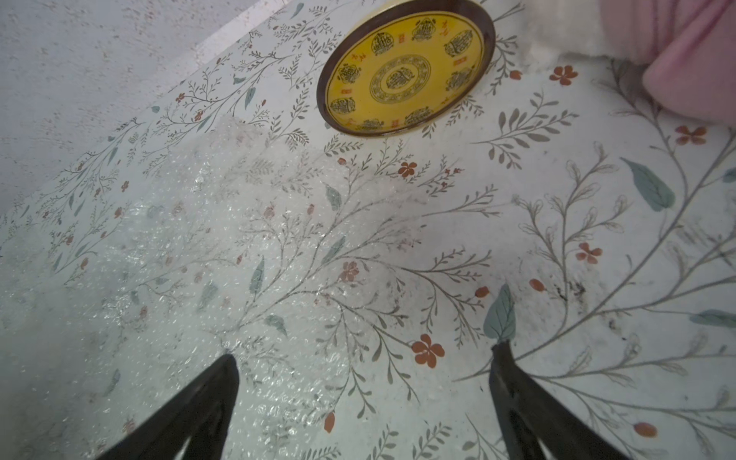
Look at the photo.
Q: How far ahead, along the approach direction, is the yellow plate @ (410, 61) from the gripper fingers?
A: That'd be 0.209 m.
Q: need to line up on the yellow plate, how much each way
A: Move the gripper 0.039 m right and 0.108 m up.
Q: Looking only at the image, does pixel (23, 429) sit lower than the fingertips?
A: Yes.
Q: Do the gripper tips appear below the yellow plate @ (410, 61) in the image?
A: Yes.
